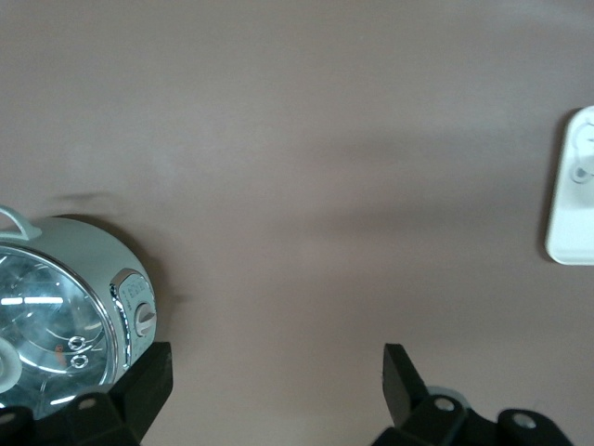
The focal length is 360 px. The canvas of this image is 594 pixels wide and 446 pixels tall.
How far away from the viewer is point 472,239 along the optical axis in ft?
1.710

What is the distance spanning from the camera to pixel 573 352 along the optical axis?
0.564 metres

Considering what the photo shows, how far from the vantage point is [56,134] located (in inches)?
18.72

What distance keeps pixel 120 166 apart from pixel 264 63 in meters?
0.238

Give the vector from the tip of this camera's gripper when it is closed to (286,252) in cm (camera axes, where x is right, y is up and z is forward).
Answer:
(-0.9, 2.6, 35.4)

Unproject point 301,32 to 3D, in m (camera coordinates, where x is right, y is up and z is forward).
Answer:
(0.002, 0.248, 0.458)

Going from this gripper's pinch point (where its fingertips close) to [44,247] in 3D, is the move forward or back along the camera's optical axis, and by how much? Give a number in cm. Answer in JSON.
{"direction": "forward", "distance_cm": 21.6}

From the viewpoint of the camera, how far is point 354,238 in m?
0.516

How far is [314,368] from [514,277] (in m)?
0.333

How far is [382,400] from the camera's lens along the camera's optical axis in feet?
1.877

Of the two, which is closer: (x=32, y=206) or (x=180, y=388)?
(x=32, y=206)

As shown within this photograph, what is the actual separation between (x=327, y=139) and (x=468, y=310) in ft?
1.094

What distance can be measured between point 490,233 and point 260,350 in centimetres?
38.3

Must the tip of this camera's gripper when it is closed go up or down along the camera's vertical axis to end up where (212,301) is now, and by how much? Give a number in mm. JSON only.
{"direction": "down", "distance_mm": 47}

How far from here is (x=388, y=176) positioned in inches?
19.64

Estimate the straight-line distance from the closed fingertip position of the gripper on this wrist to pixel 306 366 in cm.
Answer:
42.2

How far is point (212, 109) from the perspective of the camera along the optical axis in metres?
0.474

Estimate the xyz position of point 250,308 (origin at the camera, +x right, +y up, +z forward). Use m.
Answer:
(-0.074, -0.120, 0.534)

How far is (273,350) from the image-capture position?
0.549m

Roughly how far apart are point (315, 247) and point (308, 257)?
18 mm

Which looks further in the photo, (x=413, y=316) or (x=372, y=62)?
(x=413, y=316)

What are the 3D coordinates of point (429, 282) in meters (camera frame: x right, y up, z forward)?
(0.192, -0.083, 0.533)

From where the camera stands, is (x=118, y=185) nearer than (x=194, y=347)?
Yes

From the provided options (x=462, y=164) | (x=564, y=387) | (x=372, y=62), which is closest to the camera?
(x=372, y=62)

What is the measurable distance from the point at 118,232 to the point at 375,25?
44.5 centimetres

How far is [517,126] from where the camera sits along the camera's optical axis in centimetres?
49.0

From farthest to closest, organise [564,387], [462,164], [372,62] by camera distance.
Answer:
1. [564,387]
2. [462,164]
3. [372,62]
